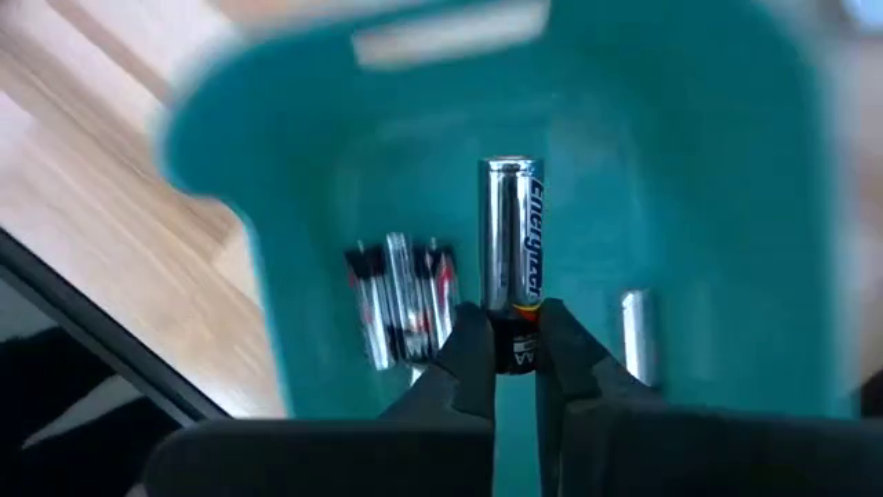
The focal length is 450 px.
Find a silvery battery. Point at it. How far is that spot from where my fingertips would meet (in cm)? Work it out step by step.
Where the fingertips would meet: at (490, 327), depth ≈ 10.9 cm
Silvery battery: at (511, 173), depth ≈ 8.9 cm
Ahead = object depth - fingertip depth = 8.9 - 10.9 = -2.0 cm
Right of the fingertips ≈ 0.2 cm
Down from the fingertips ≈ -3.4 cm
Total distance = √(ahead² + right² + down²) = √((-2.0)² + 0.2² + (-3.4)²) = 3.9 cm
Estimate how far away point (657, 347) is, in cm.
17.9
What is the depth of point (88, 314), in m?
0.209
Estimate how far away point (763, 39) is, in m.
0.155
